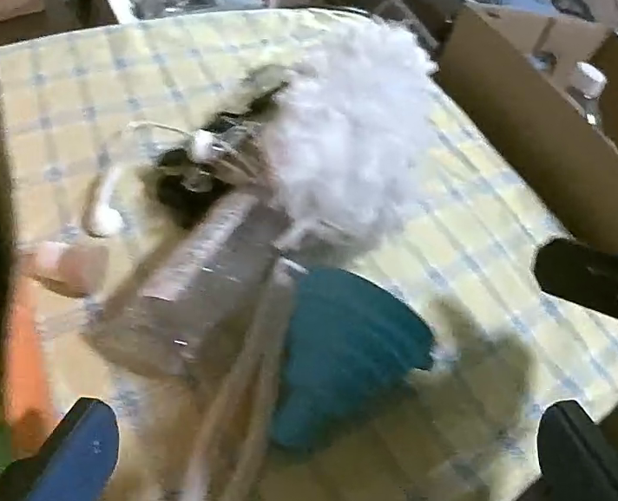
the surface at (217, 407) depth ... 8.5 inches
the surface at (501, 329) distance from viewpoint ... 11.0 inches
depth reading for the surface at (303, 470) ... 8.3 inches
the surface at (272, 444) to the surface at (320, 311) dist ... 2.4 inches
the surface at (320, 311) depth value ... 8.8 inches
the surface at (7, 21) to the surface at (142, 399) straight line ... 26.9 inches
